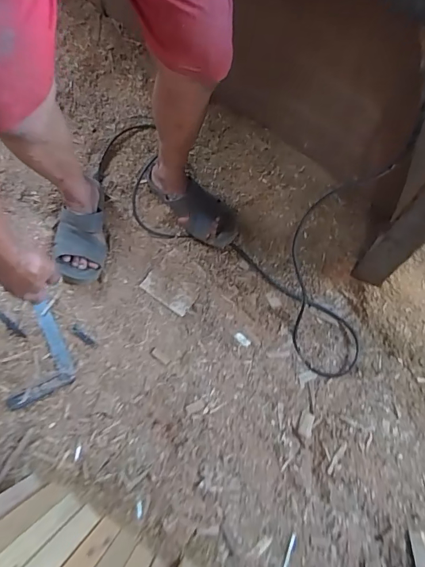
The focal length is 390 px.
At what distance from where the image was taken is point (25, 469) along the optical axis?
74.0 cm

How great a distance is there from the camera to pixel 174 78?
655 millimetres

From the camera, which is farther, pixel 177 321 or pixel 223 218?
pixel 223 218

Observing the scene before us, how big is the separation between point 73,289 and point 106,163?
36.4 cm

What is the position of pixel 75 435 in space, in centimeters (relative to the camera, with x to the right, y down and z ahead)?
(-25.9, 28.4, 75.9)

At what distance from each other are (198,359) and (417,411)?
47.1cm

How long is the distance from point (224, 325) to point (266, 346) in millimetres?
105

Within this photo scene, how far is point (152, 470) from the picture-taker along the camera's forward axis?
766 millimetres

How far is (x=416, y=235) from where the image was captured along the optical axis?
0.746 meters

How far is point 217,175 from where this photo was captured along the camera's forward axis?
1026 mm

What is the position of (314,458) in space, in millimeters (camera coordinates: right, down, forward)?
(202, 343, 808)

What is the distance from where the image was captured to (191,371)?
0.835 m

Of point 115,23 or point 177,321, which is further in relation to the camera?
point 115,23

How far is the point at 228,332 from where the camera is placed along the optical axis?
2.910ft

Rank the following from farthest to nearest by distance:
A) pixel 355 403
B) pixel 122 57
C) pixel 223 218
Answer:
pixel 122 57 > pixel 223 218 > pixel 355 403

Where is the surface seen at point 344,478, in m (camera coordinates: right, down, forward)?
(0.254, 0.373, 0.794)

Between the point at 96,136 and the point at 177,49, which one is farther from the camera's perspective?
the point at 96,136

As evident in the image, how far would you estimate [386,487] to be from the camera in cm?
79.1

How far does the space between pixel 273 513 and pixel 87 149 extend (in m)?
0.944

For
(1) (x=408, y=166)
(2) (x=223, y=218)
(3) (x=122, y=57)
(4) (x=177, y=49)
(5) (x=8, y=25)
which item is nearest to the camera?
(5) (x=8, y=25)

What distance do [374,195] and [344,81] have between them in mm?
277

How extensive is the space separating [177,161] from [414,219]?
489 mm

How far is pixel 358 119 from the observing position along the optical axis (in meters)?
0.846
